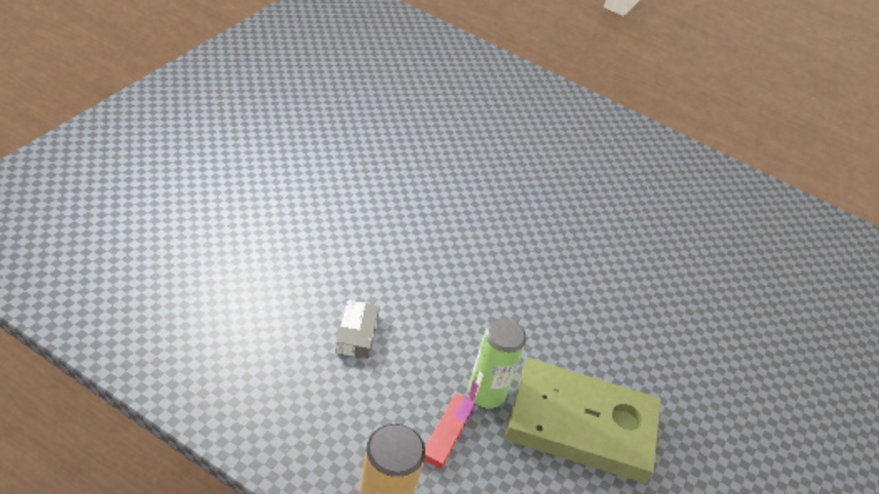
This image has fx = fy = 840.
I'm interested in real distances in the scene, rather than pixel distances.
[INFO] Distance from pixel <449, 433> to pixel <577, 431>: 167 millimeters
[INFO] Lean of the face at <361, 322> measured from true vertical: 90°
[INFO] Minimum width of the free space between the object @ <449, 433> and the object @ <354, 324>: 130 millimeters
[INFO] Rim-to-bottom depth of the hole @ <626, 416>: 16 millimeters
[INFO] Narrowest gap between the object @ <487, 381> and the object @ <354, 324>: 141 millimeters
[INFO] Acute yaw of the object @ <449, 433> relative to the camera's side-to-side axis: 65°
